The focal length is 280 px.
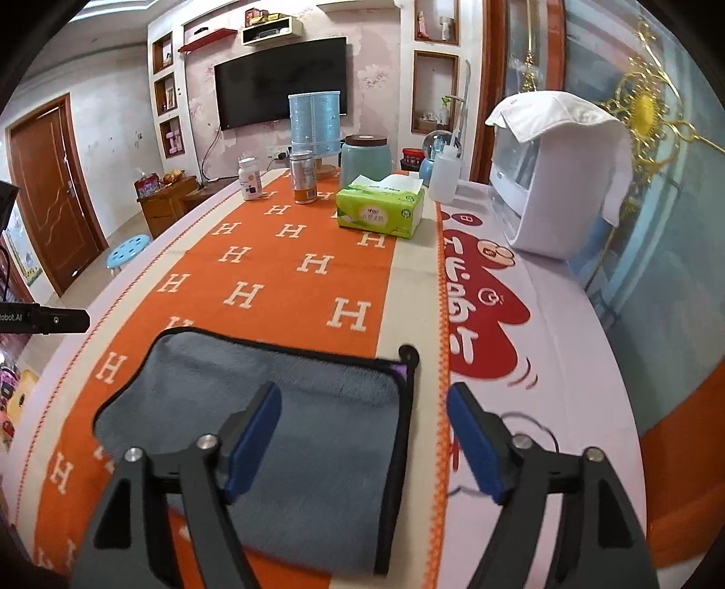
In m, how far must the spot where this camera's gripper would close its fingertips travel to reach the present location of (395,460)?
0.098

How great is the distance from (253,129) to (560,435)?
2.498 meters

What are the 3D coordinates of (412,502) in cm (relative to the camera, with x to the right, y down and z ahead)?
(3.7, 14.6, 17.4)

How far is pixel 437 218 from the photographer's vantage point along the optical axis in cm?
50.9

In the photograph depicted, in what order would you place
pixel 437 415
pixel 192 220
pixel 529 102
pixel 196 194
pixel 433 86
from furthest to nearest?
pixel 196 194 > pixel 433 86 > pixel 192 220 > pixel 529 102 > pixel 437 415

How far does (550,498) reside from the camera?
0.524ft

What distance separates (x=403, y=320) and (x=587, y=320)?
287mm

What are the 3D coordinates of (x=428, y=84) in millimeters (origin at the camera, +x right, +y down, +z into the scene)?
(436, -1543, 1368)

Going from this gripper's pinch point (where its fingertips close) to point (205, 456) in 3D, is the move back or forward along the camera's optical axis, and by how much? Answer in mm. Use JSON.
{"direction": "back", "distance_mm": 66}

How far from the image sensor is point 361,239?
1.453 feet

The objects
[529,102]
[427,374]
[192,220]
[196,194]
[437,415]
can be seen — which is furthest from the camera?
[196,194]

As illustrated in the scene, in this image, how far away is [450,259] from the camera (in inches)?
16.05

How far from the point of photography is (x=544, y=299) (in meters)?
0.345

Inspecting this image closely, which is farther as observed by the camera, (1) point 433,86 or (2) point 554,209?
(1) point 433,86

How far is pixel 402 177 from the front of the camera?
45.5 cm

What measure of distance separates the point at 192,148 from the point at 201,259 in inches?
92.80

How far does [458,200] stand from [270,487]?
2.130 feet

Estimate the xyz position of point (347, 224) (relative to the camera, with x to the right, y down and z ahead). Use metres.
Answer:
(-0.029, -0.151, 0.465)

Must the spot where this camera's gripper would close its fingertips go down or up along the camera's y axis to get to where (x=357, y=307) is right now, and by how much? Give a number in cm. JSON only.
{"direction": "up", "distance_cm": 4.2}

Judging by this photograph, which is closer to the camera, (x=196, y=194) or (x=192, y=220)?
(x=192, y=220)

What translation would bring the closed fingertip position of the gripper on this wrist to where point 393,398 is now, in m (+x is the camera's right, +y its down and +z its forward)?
(0.024, 0.038, 0.100)

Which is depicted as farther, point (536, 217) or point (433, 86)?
point (433, 86)

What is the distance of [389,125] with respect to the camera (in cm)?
164.0

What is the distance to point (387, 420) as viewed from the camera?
0.705ft

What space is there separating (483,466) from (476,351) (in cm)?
22.6

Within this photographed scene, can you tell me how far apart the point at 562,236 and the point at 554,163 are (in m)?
0.136

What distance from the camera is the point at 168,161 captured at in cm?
190.0
